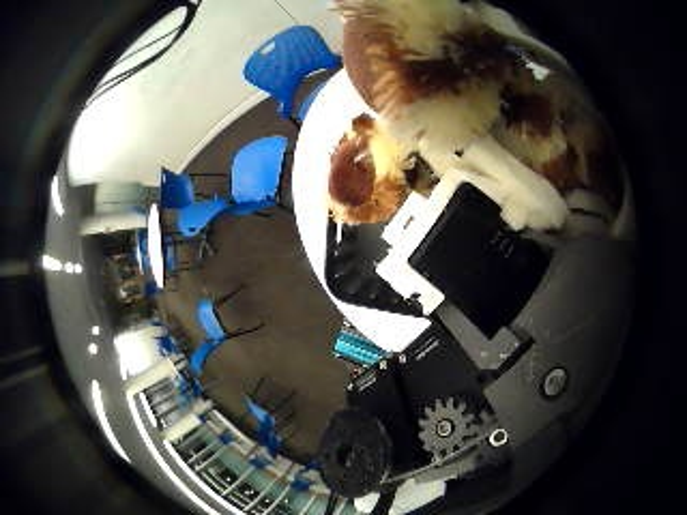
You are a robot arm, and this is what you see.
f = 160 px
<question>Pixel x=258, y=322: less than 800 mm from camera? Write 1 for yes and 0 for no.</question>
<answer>0</answer>
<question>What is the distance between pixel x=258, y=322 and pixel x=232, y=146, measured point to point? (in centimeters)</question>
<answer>232.2 cm</answer>
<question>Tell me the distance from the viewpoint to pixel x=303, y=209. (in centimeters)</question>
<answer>42.1 cm</answer>
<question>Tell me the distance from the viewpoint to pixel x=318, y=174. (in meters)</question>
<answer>0.395 m</answer>
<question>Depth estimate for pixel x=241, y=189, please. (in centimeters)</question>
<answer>89.6 cm</answer>
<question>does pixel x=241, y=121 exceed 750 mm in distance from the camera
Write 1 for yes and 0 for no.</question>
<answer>1</answer>
